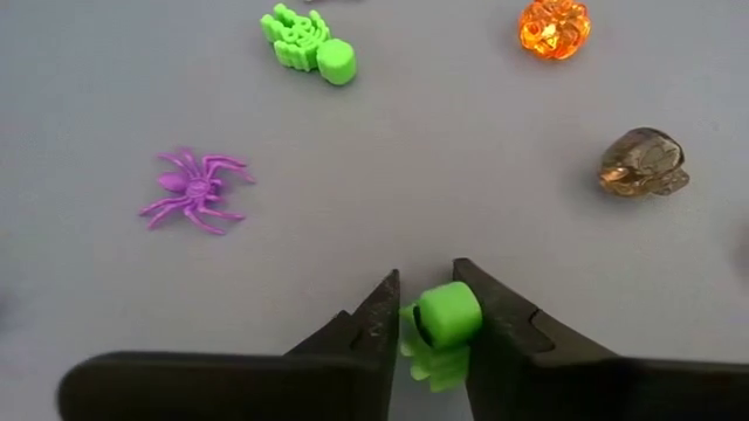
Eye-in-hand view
> Please check if the dark skull's width goes beyond 1 cm.
Yes.
> how far away is the orange pumpkin at column 554, row 27 from the purple spider at column 193, row 190
In cm, please.
~11.3 cm.
> Please estimate how far the green skeleton at column 307, row 41 lies from the dark skull at column 641, row 164. In cm, please.
~9.8 cm.
